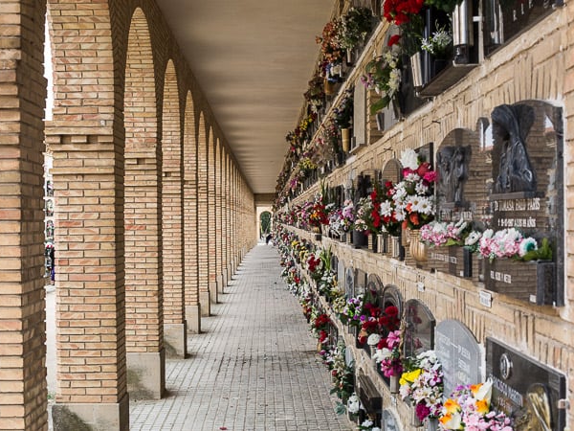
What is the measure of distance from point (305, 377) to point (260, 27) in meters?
5.71

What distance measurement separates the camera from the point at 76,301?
285 inches

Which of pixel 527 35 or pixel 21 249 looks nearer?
pixel 527 35

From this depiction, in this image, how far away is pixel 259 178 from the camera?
49.5 metres

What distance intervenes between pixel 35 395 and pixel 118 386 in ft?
8.43

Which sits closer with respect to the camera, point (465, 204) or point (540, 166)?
point (540, 166)

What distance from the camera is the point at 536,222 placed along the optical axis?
256 cm

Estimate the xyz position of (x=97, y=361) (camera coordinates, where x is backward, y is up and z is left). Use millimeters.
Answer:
(-7234, -1580, 2057)

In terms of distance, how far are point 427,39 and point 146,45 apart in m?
6.35

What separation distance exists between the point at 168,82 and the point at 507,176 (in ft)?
32.5

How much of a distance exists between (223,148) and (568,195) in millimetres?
23444

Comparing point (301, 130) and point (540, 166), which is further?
point (301, 130)

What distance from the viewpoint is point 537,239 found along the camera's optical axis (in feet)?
8.33

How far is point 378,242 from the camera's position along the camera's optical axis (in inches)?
250

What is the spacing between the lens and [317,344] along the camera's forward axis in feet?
44.3

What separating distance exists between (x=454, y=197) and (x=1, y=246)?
308 centimetres

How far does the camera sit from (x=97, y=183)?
7.23 metres

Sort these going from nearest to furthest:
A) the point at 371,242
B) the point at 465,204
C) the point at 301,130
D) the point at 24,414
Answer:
the point at 465,204
the point at 24,414
the point at 371,242
the point at 301,130

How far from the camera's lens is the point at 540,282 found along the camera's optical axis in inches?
96.6

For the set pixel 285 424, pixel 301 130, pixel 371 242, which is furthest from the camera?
pixel 301 130

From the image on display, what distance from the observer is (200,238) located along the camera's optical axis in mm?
18095

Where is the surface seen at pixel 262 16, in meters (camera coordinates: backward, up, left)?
(-10.25, 3.04, 0.37)

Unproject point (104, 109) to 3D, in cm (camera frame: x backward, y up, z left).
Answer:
(-724, 115, 198)
